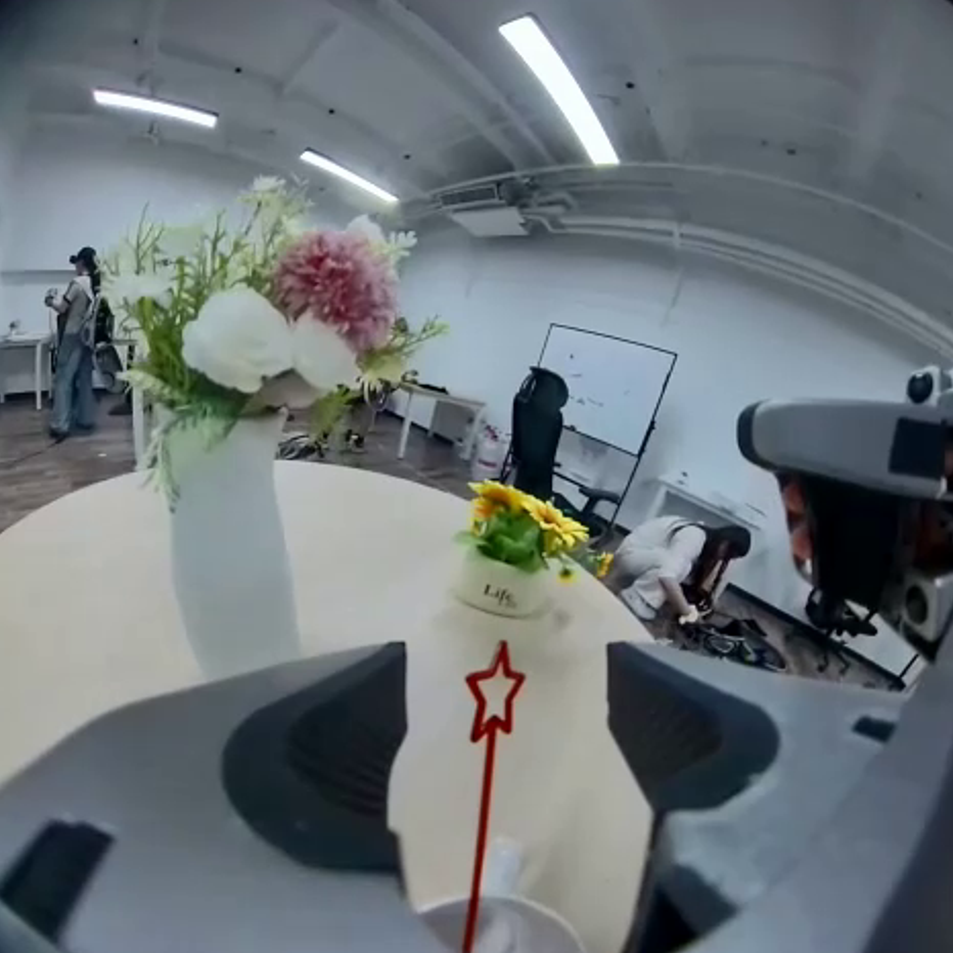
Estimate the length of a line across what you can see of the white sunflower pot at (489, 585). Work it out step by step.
Physical span ≈ 12.6 cm
Edge pixels: (459, 576), (548, 598)
Span in pixels = √((548 - 459)² + (598 - 576)²) = 92 px
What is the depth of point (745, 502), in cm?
230.8
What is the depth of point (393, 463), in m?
2.734
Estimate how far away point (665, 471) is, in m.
2.645
